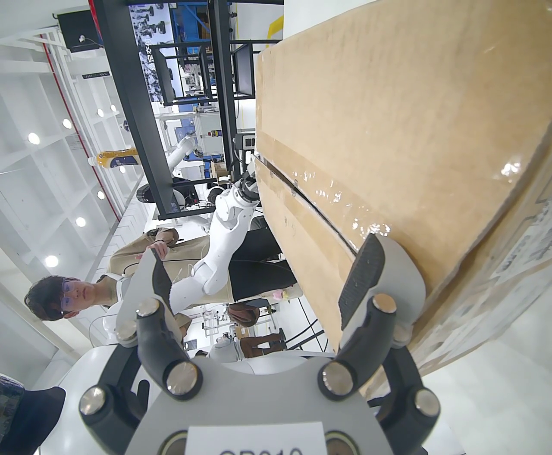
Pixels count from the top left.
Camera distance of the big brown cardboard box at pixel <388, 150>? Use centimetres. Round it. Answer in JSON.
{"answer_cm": 9}
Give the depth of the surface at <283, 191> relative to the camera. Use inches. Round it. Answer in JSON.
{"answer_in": 10}
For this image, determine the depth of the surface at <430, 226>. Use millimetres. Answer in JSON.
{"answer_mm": 78}
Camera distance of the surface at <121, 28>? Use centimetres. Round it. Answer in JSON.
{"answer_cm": 63}
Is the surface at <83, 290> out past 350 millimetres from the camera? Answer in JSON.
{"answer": true}
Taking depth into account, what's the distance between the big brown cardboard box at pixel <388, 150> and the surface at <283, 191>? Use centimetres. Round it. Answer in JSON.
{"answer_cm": 16}
